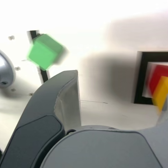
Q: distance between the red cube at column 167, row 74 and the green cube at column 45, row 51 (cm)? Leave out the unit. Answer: 18.2
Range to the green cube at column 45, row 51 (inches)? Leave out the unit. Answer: 8.2
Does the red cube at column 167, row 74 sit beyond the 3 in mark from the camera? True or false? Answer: true
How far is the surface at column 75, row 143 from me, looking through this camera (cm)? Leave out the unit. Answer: 5.7
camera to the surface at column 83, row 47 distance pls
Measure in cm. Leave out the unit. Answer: 23.6
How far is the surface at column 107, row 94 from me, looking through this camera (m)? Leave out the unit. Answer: 0.278
